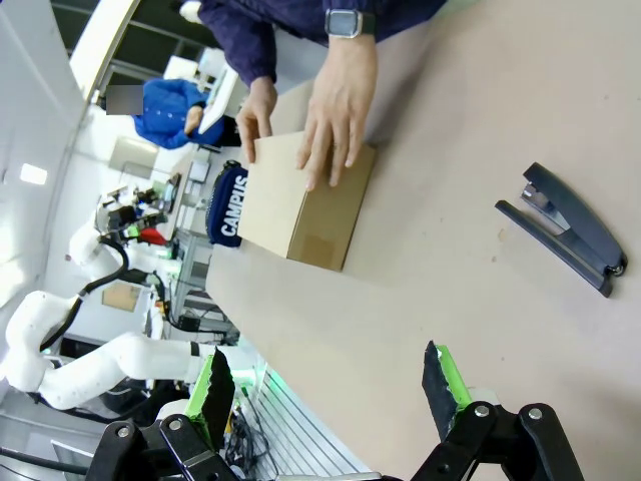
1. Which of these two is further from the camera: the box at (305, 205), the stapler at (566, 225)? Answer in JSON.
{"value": "box"}
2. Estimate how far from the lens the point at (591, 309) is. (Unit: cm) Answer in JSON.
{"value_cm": 21.8}
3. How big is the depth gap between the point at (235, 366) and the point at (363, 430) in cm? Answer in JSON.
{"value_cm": 55.7}
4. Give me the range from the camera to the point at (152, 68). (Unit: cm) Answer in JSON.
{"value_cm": 524.6}
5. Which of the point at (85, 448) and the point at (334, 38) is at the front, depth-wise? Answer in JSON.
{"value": "point at (334, 38)"}
